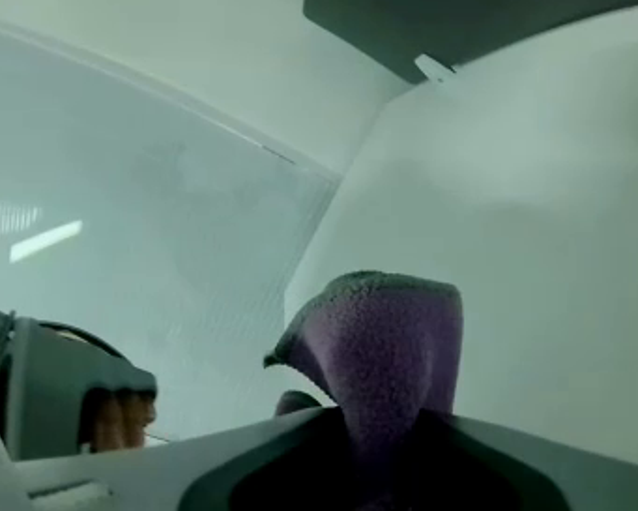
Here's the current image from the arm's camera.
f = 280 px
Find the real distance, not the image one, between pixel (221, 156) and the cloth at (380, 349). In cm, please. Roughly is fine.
Around 82cm
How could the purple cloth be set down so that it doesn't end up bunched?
Lower it slowly and spread it flat
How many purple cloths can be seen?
There is one purple cloth.
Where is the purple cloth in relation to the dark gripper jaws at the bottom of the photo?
Held between them
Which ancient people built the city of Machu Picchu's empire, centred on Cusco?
The Inca
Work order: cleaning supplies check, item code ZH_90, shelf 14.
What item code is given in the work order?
ZH_90
